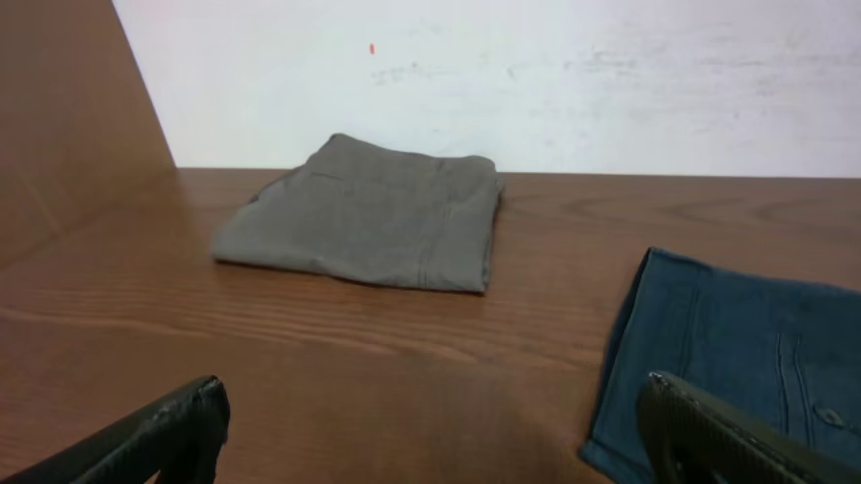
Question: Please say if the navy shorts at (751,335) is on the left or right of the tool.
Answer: right

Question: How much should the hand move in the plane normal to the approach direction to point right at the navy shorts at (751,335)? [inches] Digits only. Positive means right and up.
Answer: [9.1, -5.0]

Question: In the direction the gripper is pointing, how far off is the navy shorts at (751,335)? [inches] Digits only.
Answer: 7.2

